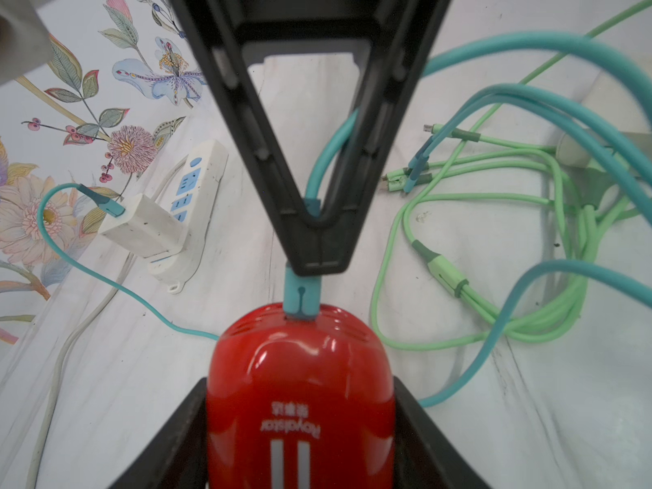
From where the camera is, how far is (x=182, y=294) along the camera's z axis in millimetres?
276

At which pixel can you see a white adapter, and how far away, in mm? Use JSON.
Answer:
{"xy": [143, 231], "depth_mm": 234}

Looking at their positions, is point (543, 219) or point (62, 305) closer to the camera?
point (543, 219)

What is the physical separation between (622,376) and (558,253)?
0.06 m

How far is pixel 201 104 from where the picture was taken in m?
0.53

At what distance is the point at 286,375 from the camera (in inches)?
2.51

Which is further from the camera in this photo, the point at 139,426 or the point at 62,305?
the point at 62,305

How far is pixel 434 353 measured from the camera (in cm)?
16.1

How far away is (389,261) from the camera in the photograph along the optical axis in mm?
199

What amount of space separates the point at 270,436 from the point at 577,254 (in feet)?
0.56

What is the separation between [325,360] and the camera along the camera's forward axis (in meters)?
0.07

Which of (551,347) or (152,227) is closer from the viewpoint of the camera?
(551,347)

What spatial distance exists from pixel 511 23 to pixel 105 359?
1.666 feet

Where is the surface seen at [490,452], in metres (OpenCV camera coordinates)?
(0.074, 0.088, 0.134)

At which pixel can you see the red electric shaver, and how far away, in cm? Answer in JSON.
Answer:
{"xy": [302, 380], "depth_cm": 6.4}

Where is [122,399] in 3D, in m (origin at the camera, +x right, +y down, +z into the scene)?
(-0.189, 0.135, 0.241)

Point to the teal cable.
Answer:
[59,251]

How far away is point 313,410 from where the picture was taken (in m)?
0.06

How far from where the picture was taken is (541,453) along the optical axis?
128mm

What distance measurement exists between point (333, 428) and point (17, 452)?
41.8cm

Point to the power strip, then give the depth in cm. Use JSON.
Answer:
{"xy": [196, 186], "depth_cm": 31.5}
